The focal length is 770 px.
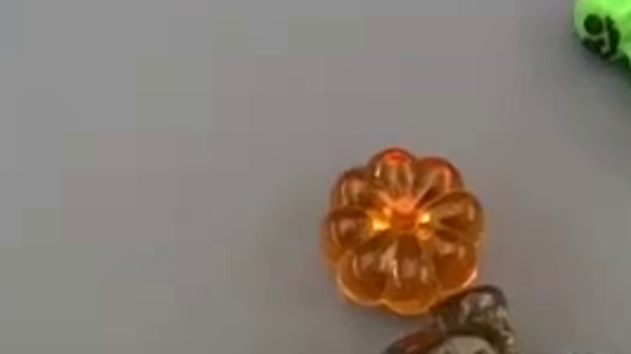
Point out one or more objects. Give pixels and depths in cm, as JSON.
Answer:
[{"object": "translucent orange plastic pumpkin", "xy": [402, 234], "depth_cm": 10.7}]

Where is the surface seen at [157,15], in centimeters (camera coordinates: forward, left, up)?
(13.4, 2.6, 2.6)

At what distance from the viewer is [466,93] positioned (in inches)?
4.91

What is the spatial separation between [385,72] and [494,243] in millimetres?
33

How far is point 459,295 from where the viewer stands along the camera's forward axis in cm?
10.6

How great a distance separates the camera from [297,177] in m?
0.120

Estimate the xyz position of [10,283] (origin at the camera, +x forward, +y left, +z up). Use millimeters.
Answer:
(116, 45, -16)

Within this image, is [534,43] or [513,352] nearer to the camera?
[513,352]

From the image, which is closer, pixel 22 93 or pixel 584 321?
pixel 584 321

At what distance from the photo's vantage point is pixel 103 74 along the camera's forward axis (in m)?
0.130

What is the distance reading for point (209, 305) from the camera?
113 millimetres

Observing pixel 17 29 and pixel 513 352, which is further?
pixel 17 29

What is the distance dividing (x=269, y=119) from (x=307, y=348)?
0.122ft

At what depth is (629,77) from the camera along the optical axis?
4.88 inches

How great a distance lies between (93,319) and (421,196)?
0.051 m

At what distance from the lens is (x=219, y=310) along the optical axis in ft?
0.369

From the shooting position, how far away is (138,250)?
0.384ft

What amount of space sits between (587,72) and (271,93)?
0.168 feet
